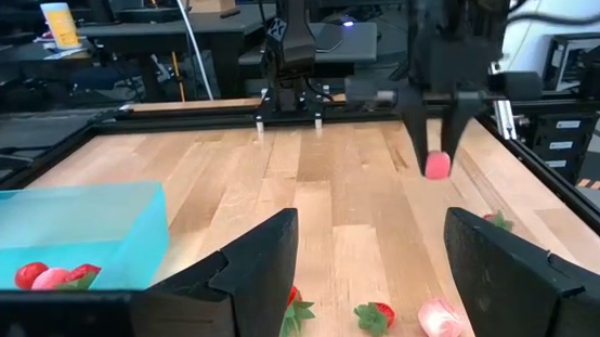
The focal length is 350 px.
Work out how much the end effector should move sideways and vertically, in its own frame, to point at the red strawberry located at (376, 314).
1.5 cm right / 14.3 cm down.
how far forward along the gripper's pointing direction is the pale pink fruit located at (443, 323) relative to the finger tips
10.5 cm.
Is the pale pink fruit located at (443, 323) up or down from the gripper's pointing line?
Down.
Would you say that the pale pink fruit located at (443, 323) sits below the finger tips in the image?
Yes.
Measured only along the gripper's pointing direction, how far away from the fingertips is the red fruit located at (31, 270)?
16.5 cm.
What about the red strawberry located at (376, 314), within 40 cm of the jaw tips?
Yes.
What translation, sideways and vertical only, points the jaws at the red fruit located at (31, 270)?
29.1 cm left / 14.1 cm down.
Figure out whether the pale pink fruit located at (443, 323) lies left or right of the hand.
Right.
